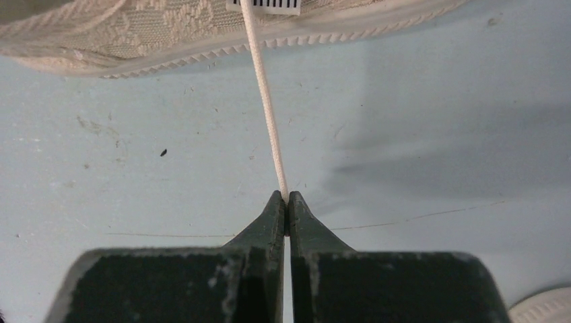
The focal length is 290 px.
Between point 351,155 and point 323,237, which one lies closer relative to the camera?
point 323,237

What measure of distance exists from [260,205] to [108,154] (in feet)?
0.313

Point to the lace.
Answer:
[266,101]

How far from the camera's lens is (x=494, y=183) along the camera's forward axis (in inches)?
7.12

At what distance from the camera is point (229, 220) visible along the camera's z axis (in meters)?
0.188

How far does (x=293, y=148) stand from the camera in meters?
0.171

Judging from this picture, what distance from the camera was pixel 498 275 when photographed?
8.21 inches

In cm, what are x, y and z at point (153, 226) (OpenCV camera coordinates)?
(-8.9, 4.2, 18.9)

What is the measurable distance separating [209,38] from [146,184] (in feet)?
0.325

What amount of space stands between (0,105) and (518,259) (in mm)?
342

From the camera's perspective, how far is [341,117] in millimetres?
165

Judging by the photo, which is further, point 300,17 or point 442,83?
point 442,83

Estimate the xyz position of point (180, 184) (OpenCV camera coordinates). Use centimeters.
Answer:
(-6.7, 1.4, 17.8)

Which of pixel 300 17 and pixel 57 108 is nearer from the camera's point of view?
pixel 300 17

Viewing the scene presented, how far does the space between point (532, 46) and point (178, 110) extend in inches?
7.62

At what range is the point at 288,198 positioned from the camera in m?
0.131

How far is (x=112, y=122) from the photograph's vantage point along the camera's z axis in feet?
0.537

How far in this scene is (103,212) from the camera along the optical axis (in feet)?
0.607
